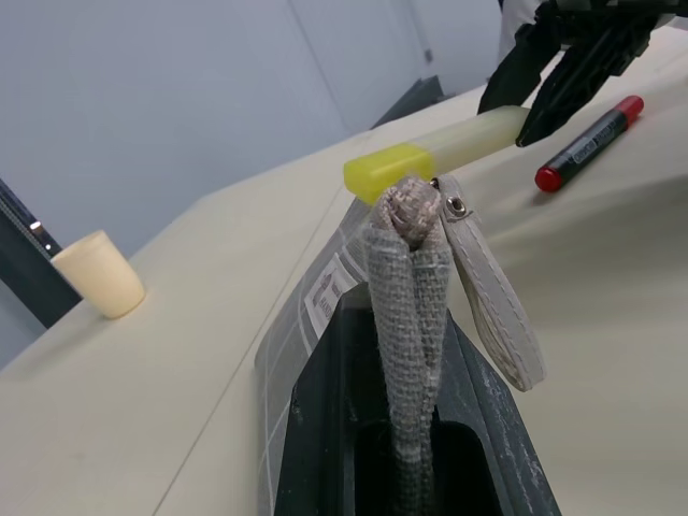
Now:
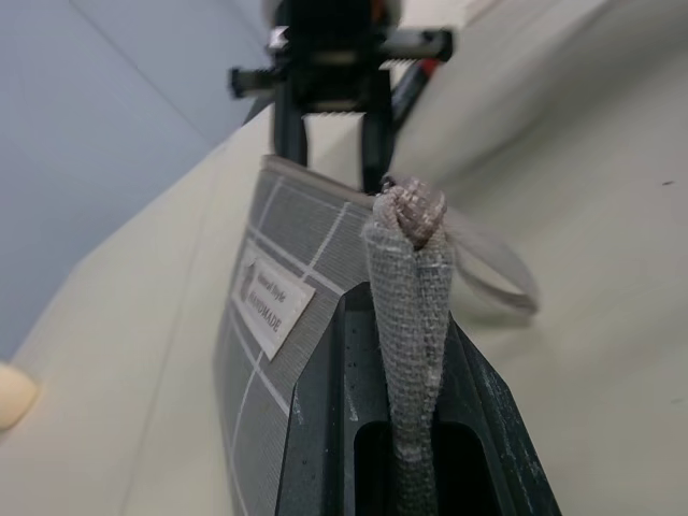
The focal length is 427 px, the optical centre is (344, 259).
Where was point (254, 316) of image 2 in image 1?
hidden
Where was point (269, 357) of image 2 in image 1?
hidden
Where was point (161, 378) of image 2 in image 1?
[263, 327]
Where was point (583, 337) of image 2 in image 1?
out of view
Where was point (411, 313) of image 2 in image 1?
moved
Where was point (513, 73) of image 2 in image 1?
out of view
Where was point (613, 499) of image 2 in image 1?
out of view
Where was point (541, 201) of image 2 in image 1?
out of view
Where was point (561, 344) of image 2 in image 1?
out of view
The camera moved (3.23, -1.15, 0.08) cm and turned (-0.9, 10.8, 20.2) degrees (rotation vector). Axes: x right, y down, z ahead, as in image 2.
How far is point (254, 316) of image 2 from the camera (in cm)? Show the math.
Same point in image 1: hidden, so can't triangulate
Depth ≈ 16.5 cm
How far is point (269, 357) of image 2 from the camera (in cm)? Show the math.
Same point in image 1: hidden, so can't triangulate
Depth ≈ 14.6 cm
